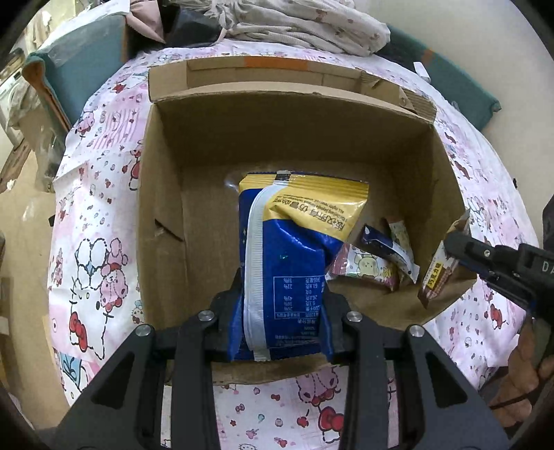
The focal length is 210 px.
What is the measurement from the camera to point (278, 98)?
0.464ft

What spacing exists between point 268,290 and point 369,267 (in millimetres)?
159

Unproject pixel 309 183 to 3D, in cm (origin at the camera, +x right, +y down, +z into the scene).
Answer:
(1.5, -1.9, 10.3)

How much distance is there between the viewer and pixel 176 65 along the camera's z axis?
17.7cm

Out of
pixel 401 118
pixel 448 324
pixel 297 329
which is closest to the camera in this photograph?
pixel 297 329

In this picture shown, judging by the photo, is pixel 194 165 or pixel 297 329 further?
pixel 194 165

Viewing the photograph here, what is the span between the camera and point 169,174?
0.160m

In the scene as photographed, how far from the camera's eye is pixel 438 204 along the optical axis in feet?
0.638

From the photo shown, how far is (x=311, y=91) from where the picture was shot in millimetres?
143

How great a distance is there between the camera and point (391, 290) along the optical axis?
217 mm

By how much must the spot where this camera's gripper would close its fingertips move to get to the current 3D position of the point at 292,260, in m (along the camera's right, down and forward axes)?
(0.006, -0.018, -0.041)

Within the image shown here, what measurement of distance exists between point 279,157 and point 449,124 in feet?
2.354

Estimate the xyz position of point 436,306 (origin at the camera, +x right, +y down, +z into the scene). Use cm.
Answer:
(13.4, 7.2, 13.3)

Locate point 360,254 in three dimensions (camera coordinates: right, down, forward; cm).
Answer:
(8.7, 3.4, 21.2)

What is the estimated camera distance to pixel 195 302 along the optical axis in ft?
0.584

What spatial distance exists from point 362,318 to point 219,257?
5.95 inches

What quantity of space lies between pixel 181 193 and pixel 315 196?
158mm

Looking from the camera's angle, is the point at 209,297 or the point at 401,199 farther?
the point at 401,199

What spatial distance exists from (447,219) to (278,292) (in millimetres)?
214

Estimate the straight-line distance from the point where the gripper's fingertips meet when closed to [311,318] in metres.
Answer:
0.046

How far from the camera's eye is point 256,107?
14.7 centimetres

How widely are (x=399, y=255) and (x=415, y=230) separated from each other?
5.6 centimetres

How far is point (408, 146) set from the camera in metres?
0.218

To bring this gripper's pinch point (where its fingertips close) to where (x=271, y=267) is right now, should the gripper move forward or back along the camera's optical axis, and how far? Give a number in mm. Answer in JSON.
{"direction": "back", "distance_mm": 41}

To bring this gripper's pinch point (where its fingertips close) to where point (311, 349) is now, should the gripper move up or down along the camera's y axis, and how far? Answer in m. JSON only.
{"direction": "down", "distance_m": 0.032}

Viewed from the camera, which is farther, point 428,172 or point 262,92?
point 428,172

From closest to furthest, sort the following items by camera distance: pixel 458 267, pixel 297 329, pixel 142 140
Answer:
pixel 297 329 < pixel 458 267 < pixel 142 140
